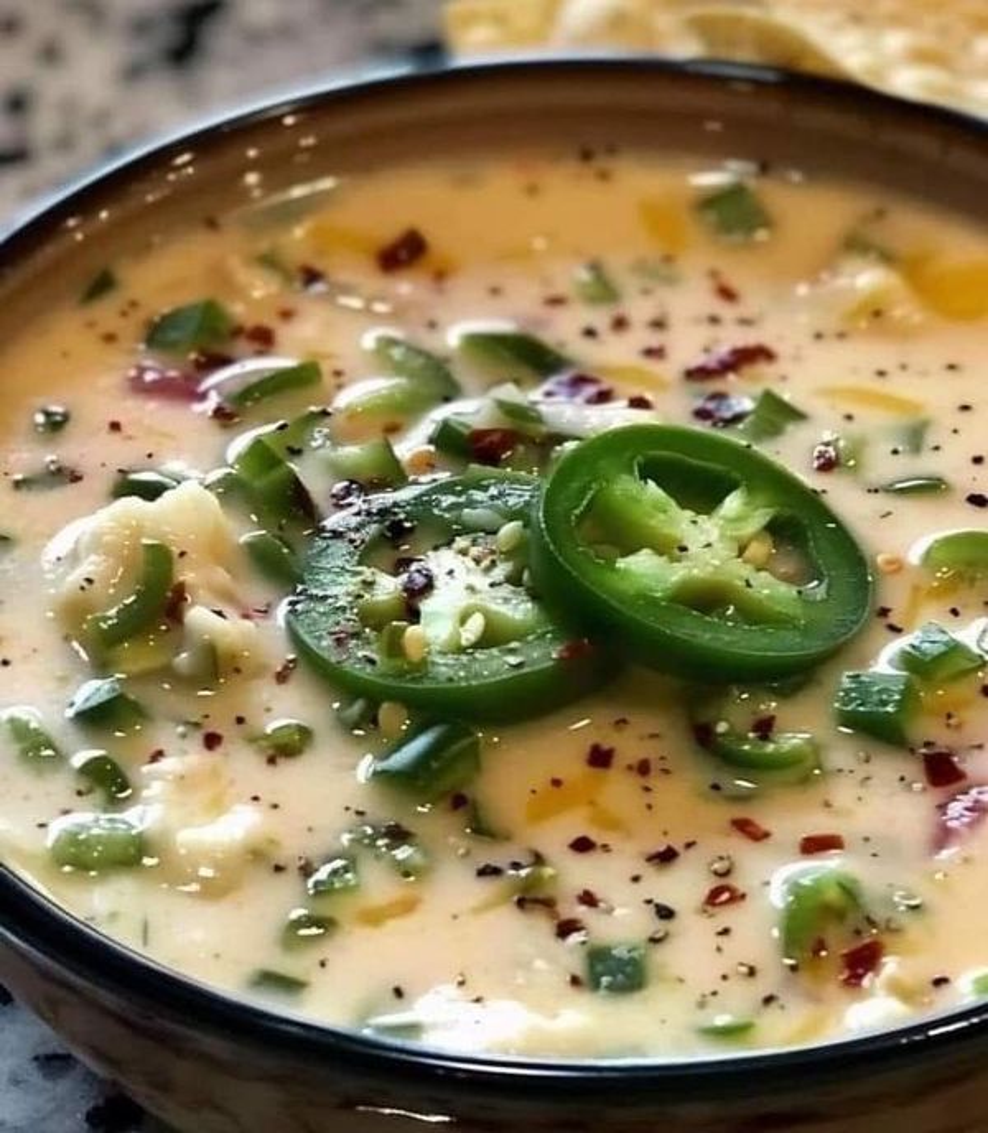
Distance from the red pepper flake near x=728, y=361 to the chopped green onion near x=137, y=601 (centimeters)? The straight-line distance between the chopped green onion near x=137, y=601 and the red pepper flake near x=728, y=361 is 7.1 cm.
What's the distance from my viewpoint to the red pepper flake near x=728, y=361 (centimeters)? Along the camera's viewing axis, the red pepper flake near x=728, y=361 is 32.3 cm out.
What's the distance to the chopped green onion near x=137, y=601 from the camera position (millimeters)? The camera sees the chopped green onion near x=137, y=601 at a depth of 286 mm.
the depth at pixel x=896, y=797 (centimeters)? From where the picture was taken, pixel x=896, y=797 is about 27.3 cm away.
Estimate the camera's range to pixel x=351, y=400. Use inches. The distance from the camera to pixel x=351, y=400 is 12.5 in.
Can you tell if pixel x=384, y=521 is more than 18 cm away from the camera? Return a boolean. true
